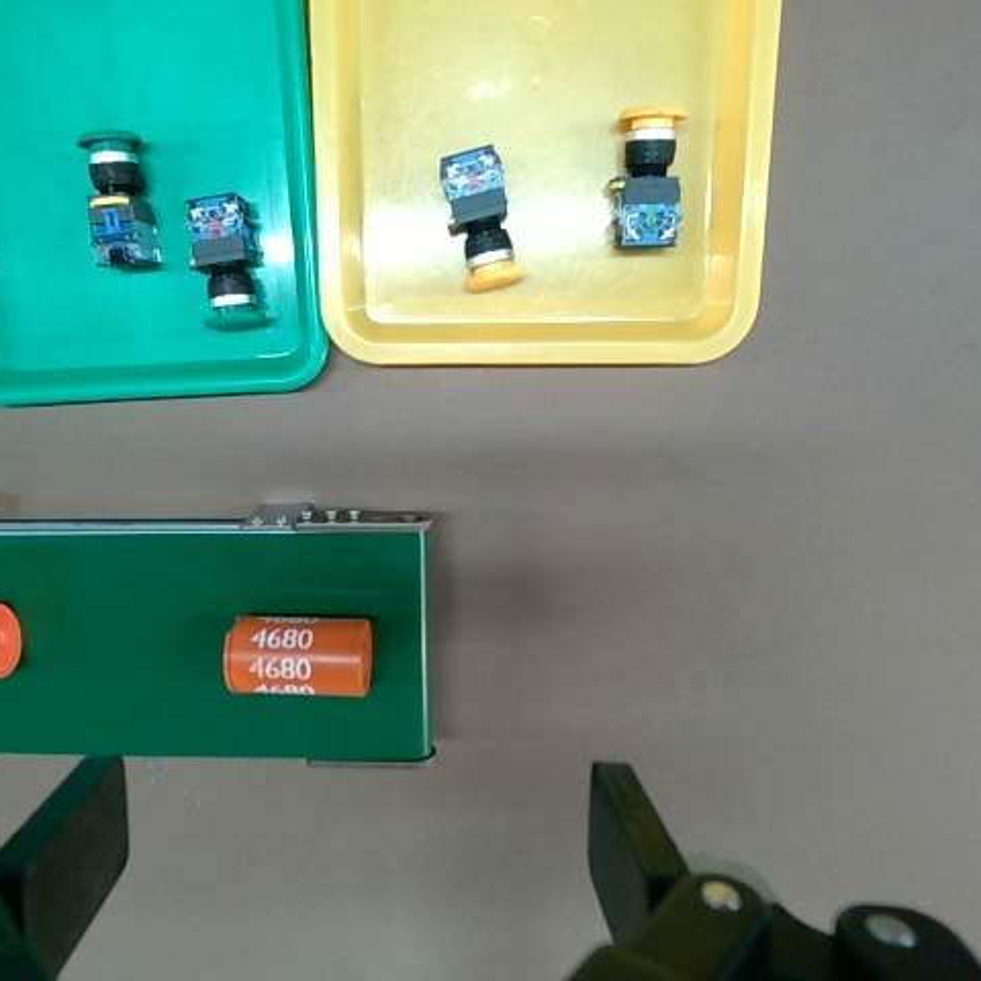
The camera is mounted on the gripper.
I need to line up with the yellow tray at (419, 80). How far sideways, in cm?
right 1.5 cm
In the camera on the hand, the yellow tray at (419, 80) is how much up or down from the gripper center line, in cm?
up 27.5 cm
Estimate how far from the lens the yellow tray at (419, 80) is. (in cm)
approx. 48.3 cm
